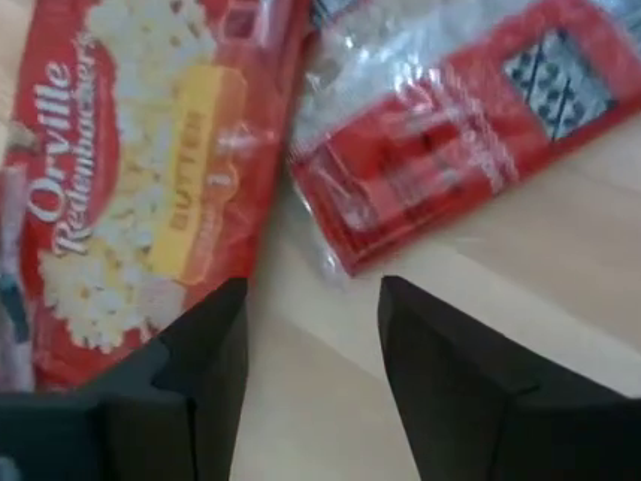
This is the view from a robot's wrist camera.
Q1. How far should the hand move laterally to line up with the popcorn bag @ (160, 70) in cm? Just the number. Positive means left.
A1. +4.3

Q2. How far in front of the tool tip does the popcorn bag @ (160, 70) sit along the gripper's axis, ignoring sideways offset in cm? Just the number.
A2. 5.5

Q3. Looking through the gripper camera, what's the vertical distance between the gripper's aim line and the popcorn bag @ (160, 70) in cm? Just the number. Positive means down.
A3. -4.6

